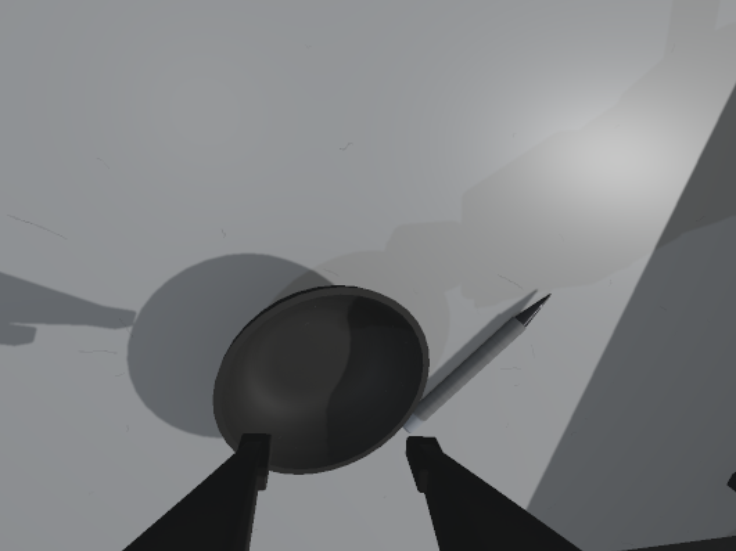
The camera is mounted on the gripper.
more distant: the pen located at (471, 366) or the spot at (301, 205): the pen located at (471, 366)
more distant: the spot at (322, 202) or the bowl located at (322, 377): the bowl located at (322, 377)
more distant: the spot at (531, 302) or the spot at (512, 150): the spot at (531, 302)
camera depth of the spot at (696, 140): 10 inches
